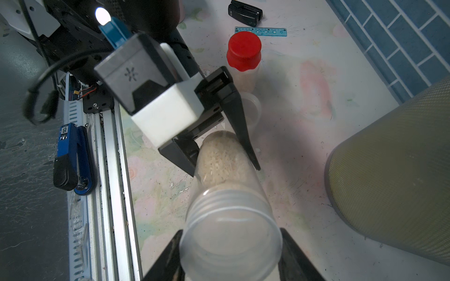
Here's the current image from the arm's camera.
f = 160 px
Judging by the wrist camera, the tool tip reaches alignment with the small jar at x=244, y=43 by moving up.
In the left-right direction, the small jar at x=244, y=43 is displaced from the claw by thirty-two millimetres right.
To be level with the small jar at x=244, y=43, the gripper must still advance three hundred two millimetres.
